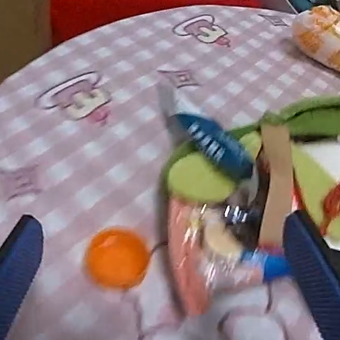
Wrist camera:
**Planning a pinch grasp: is the orange cap at (x=116, y=257) narrower than the 7 centimetres finger gap?
a. No b. Yes**
b

**So which is further, the blue wrapper at (x=213, y=141) or the orange cap at (x=116, y=257)?
a. the blue wrapper b. the orange cap**
a

**How far apart are the orange cap at (x=116, y=257) and the blue wrapper at (x=213, y=141) in real space, point to point?
a. 8 centimetres b. 17 centimetres**
a

